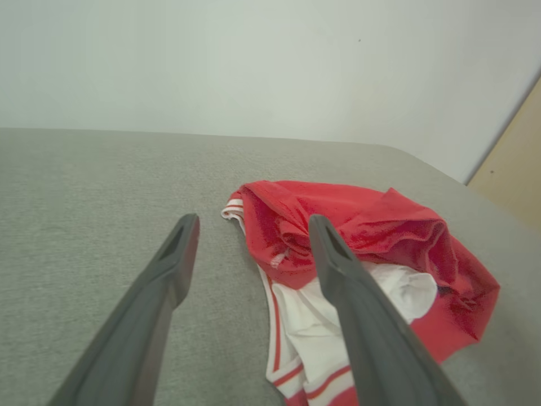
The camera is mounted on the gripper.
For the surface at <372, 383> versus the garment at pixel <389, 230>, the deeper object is the garment at pixel <389, 230>.
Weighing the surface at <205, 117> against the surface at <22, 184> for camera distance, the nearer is the surface at <22, 184>.
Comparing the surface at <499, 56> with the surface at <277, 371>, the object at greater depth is the surface at <499, 56>.
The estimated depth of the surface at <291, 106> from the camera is 27.9 inches.
